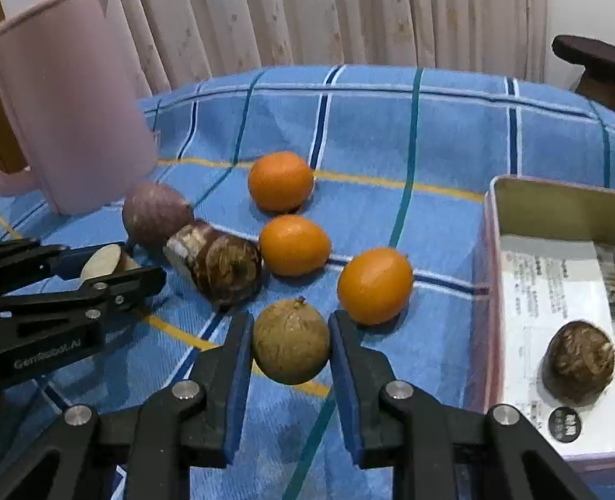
**From this vantage point, how far off is the point at (x=506, y=189) (cm)?**
approximately 17.9 centimeters

**Could you work out the distance between the point at (x=325, y=38) and the point at (x=64, y=136) (cm)?**
approximately 99.0 centimeters

**Find out if the point at (x=158, y=62) is farther than 180 centimeters from the camera
True or false?**
false

**Compared with the point at (x=325, y=38), is the point at (x=118, y=426) farther from the camera? True or false?**
false

**Check which of the point at (x=35, y=175) and the point at (x=240, y=11) is farther from the camera.**
the point at (x=240, y=11)

**In this image, is the point at (x=64, y=136) over 60 centimeters away from the camera? True or false?**
false

